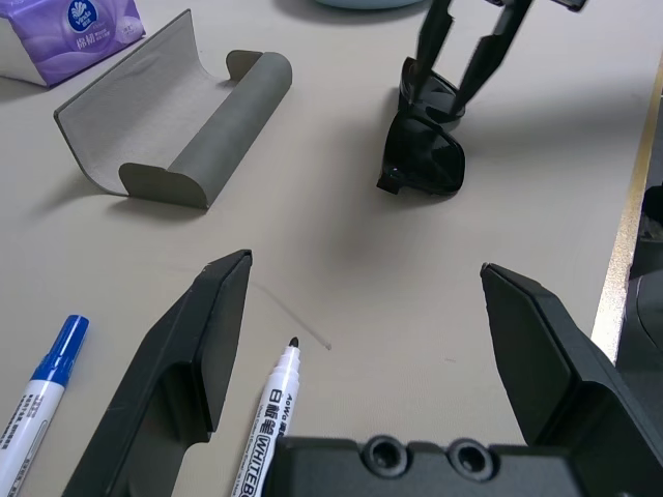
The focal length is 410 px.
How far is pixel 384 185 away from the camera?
0.24m

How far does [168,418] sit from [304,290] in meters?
0.14

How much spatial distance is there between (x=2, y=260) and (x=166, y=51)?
184mm

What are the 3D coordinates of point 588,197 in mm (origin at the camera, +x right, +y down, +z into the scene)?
(159, -33, 249)

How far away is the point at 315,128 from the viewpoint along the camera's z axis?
0.31 m

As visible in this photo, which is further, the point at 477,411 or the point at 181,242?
the point at 181,242

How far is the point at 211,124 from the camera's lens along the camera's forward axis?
26.6 centimetres

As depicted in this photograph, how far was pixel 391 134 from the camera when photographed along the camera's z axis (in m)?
0.26

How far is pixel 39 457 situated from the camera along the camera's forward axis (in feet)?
0.55

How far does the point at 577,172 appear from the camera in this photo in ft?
0.87

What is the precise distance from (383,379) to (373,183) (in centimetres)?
13.1

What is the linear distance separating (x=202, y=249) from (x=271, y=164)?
8.2 cm

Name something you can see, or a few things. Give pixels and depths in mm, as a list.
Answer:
- black sunglasses (424, 155): 256 mm

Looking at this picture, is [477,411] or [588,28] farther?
[588,28]

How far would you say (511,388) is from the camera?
4.03 inches

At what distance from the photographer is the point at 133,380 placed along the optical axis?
0.07 meters

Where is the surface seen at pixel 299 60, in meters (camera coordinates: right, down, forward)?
(-0.029, -0.177, 0.378)

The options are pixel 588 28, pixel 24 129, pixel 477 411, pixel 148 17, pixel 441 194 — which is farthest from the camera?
pixel 148 17
